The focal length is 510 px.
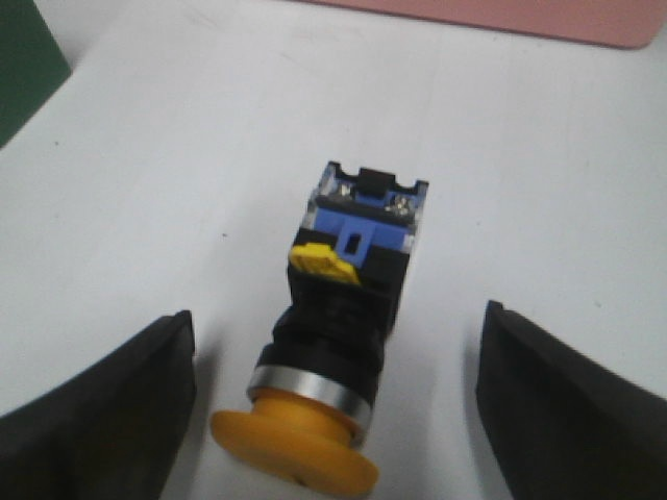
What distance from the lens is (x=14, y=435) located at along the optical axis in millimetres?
64

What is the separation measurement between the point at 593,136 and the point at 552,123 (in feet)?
0.05

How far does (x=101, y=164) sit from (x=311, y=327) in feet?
0.40

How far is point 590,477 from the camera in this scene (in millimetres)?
75

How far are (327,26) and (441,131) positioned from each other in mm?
83

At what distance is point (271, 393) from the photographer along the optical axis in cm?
11.2

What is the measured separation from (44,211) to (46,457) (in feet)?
0.46

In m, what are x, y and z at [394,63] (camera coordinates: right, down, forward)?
(0.026, -0.072, 0.225)

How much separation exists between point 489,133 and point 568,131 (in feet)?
0.10

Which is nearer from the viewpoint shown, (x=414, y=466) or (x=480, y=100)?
(x=414, y=466)

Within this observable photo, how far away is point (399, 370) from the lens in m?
0.15

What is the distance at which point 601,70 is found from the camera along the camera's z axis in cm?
21.7

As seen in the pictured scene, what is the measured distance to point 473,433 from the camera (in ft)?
0.45

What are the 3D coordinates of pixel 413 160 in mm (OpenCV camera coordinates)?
(30, -25, 192)

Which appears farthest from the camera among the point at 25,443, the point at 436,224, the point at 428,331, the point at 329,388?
the point at 436,224

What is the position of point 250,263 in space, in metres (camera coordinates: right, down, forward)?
(-0.028, 0.012, 0.169)

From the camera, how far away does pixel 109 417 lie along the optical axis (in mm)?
77

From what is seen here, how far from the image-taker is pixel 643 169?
0.610 feet

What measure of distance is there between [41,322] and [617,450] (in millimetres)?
155

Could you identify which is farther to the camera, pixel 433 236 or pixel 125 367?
pixel 433 236

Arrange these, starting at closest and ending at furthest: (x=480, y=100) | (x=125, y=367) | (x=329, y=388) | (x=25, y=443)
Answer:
(x=25, y=443) < (x=125, y=367) < (x=329, y=388) < (x=480, y=100)

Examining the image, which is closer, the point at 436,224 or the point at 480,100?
the point at 436,224

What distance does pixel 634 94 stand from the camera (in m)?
0.21
